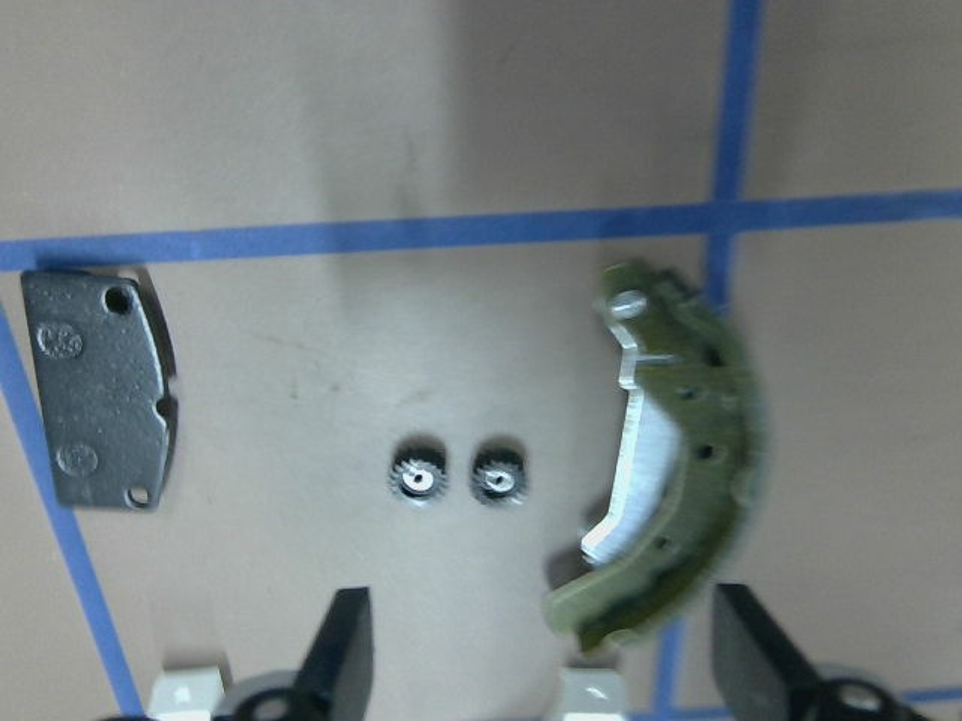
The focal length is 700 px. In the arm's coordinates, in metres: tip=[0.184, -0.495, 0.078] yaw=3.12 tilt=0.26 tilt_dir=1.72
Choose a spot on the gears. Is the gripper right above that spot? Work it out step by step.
Gears: at (418, 478)
Where the gripper would land: (506, 418)
Error right in the image: about -0.033 m
Error up in the image: about -0.025 m
Image right, in the arm's axes = (cos(yaw), sin(yaw)) = (cos(3.12), sin(3.12)) = (-1.000, 0.022)
Image up, in the arm's axes = (-sin(yaw), cos(yaw)) = (-0.022, -1.000)
Move = error right * image right + error up * image up = -0.033 * (-1.000, 0.022) + (-0.025) * (-0.022, -1.000) = (0.034, 0.024) m
Target = tip + move = (0.184, -0.495) + (0.034, 0.024) = (0.218, -0.471) m
Length of the move = sqrt(0.034^2 + 0.024^2) = 0.042 m
Lined up (within 0.02 m)? 0.042 >= 0.02, so no
